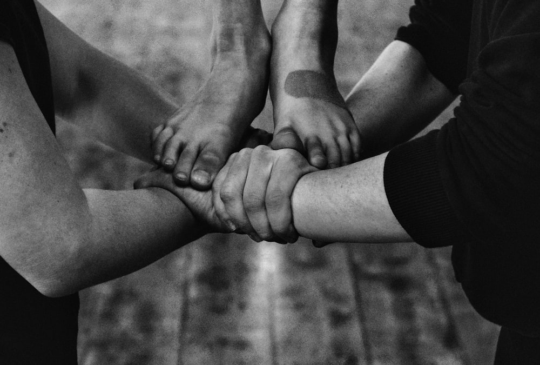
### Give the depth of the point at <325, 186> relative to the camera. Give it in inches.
Somewhere near 37.0 inches.

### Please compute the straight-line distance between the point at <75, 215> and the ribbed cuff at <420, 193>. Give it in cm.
Just about 36.1 centimeters.

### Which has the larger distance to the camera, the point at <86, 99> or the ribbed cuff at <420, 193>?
It would be the point at <86, 99>.

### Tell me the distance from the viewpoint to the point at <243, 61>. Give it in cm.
I'd estimate 116.1 centimeters.

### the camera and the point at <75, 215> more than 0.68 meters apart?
yes

